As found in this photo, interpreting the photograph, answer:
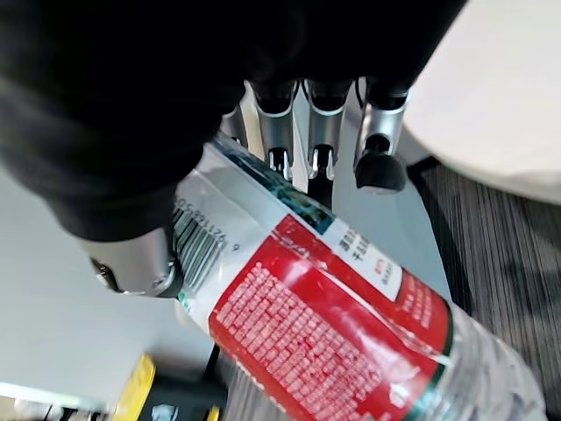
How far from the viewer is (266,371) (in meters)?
0.080

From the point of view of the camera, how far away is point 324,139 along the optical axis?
0.467 feet

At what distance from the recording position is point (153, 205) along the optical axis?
0.205ft

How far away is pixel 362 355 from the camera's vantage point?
0.074 metres

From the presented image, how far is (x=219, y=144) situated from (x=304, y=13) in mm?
54

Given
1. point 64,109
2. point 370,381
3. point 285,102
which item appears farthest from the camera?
point 285,102

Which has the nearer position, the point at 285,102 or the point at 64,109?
the point at 64,109

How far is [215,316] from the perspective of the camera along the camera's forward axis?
3.27 inches

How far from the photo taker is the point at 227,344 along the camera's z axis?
0.271 feet

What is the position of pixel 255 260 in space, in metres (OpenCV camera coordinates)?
(-0.004, 0.011, 0.081)

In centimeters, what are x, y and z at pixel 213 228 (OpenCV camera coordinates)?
(-1.7, 0.2, 8.7)

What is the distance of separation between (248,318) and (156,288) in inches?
1.22

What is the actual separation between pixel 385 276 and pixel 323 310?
22 millimetres

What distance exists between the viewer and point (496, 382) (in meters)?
0.074

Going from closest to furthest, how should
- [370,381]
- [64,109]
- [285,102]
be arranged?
[64,109], [370,381], [285,102]

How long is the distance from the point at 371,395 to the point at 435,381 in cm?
1.6

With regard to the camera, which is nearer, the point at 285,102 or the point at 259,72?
the point at 259,72

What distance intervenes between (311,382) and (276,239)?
1.62 inches

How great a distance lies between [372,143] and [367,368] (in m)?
0.088

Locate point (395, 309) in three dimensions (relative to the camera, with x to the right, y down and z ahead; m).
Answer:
(0.035, 0.023, 0.076)

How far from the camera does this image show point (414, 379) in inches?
2.80

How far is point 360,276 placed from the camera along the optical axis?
0.263 feet
